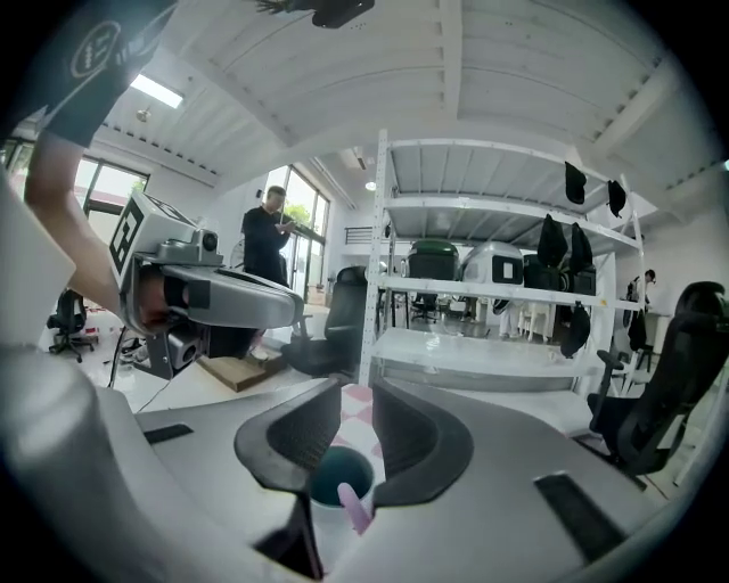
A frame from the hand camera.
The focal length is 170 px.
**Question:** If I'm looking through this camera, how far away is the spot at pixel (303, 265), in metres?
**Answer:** Its depth is about 5.491 m.

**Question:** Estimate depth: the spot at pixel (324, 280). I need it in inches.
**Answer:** Estimated at 240.0 in.

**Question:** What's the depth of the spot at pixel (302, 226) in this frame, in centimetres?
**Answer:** Looks like 506.8 cm.

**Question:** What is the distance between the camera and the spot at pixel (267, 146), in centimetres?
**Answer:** 175.9 cm, roughly.

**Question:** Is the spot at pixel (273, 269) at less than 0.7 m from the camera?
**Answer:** No.

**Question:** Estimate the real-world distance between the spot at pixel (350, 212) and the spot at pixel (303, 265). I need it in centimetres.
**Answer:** Looks like 291.1 cm.

